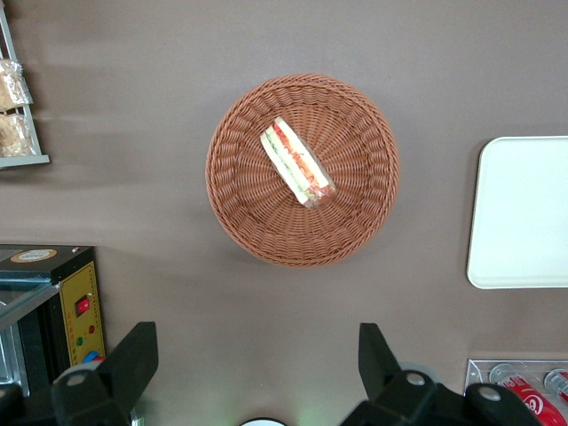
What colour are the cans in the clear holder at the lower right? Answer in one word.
Red
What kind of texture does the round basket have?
It has a woven wicker texture.
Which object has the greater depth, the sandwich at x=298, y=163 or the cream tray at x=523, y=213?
cream tray
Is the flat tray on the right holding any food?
No, the part of the tray in view is empty.
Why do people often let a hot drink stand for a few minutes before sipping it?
They let it cool so that it doesn't burn their mouth.
